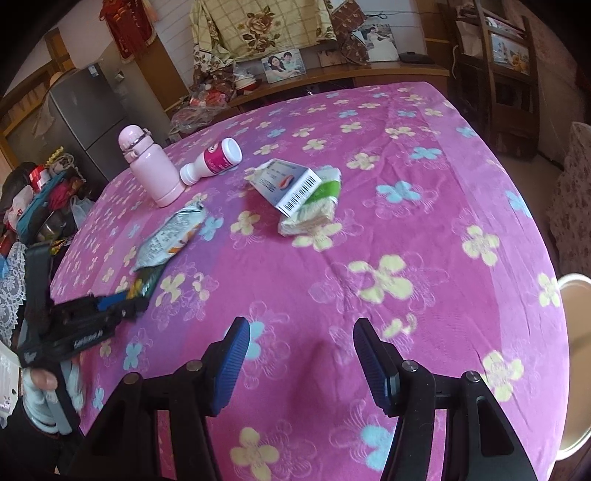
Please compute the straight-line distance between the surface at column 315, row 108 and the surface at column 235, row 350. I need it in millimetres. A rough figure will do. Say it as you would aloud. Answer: five hundred two millimetres
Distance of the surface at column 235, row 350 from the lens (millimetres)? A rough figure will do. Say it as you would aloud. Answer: ninety-six millimetres
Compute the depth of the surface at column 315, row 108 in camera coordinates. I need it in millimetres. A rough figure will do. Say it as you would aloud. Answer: four hundred twenty-one millimetres
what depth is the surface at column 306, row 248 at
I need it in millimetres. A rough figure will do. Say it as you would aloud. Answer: one hundred ninety-six millimetres
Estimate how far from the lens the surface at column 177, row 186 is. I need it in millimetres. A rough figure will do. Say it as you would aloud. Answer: three hundred forty-five millimetres
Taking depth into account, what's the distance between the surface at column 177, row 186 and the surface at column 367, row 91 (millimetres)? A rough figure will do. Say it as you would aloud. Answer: four hundred ninety-two millimetres
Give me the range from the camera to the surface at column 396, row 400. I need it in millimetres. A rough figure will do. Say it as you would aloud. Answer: sixty-four millimetres
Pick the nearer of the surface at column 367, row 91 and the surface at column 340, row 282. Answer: the surface at column 340, row 282
